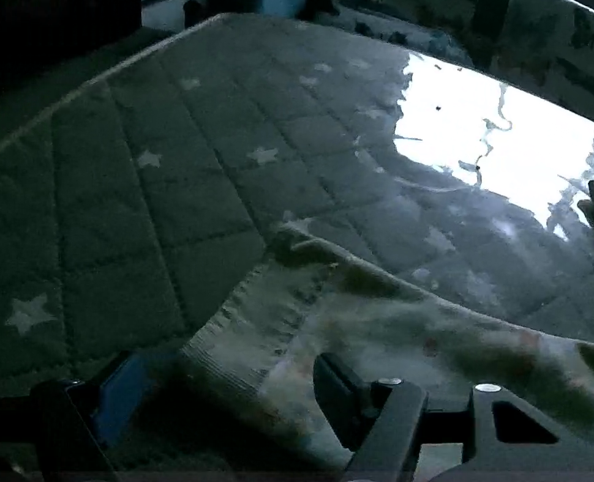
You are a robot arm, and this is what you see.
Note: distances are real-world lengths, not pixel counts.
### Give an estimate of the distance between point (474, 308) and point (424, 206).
Estimated: 8.4cm.

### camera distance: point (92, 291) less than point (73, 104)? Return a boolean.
true

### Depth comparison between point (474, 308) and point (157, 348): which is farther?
It's point (474, 308).

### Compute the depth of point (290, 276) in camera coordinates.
About 21.8cm.

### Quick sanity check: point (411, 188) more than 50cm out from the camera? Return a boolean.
false

